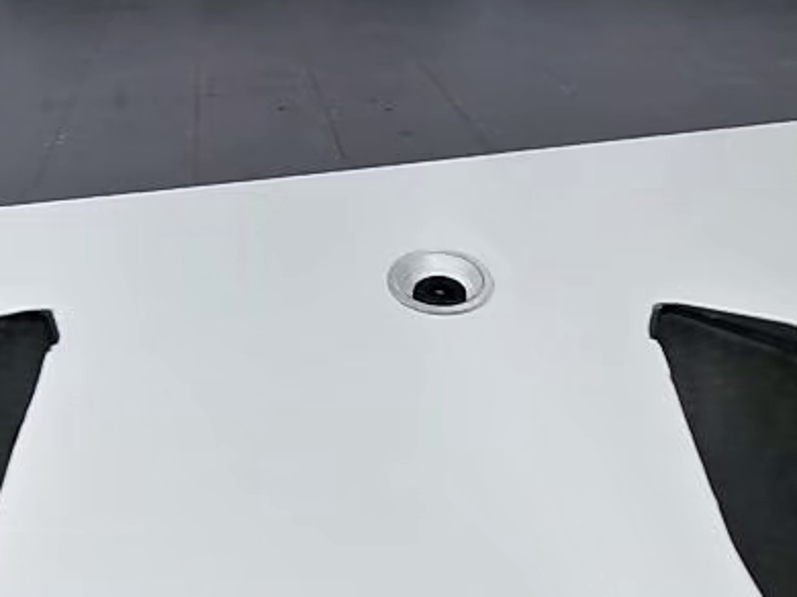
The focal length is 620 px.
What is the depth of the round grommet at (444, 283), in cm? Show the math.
True size ≈ 6.1 cm
Opposite edges: (389, 283), (491, 283)
Apparent size = 491 - 389 = 102 px
Depth = focal length · true size / apparent size = 620 · 6.1 / 102 = 37.1 cm
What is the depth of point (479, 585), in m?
0.225
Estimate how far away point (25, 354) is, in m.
0.094
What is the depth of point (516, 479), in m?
0.260
